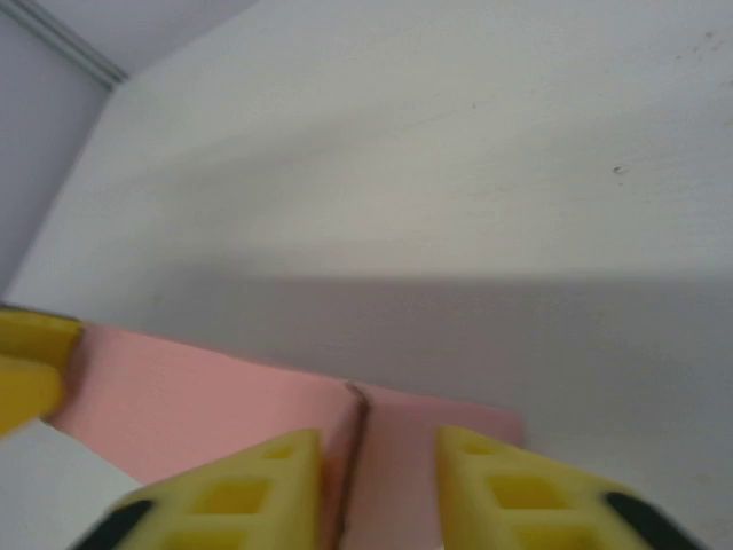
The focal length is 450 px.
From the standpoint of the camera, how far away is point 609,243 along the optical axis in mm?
183

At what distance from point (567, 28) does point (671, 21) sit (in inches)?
1.97

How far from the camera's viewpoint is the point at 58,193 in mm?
656

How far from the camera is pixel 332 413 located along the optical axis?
0.10m

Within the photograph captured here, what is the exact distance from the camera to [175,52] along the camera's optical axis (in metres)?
0.61

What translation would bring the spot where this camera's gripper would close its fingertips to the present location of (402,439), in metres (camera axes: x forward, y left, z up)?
(0.008, -0.007, -0.002)

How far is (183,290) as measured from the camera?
1.129 feet

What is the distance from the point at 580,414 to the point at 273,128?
1.025 feet

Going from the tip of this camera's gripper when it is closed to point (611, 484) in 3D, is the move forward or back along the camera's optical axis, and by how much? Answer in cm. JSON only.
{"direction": "back", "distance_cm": 2.7}

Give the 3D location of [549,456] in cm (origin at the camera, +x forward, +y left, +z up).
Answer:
(16.3, -6.6, -6.7)

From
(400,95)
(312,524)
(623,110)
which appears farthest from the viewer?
(400,95)

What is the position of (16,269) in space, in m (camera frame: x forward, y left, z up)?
(0.599, 0.477, 0.007)

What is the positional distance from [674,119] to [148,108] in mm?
585

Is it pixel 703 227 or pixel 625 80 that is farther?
pixel 625 80

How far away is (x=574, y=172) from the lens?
0.20 m

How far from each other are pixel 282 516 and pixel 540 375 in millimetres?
140

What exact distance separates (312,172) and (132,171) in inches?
12.12

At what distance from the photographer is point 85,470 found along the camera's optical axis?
31.8cm

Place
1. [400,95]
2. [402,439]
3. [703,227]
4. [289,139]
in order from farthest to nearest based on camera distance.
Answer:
[289,139] > [400,95] > [703,227] > [402,439]

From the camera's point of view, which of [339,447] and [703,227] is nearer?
[339,447]

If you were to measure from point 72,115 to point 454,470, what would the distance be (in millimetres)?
813

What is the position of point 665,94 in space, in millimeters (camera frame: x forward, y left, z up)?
(196, -132, 80)

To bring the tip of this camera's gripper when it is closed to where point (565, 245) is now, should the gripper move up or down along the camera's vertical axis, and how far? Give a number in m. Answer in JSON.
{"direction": "up", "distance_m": 0.048}

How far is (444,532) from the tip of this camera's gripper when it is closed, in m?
0.02

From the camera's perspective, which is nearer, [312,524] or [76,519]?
[312,524]

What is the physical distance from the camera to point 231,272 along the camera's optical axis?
12.59 inches

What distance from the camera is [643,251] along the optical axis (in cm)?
17.5
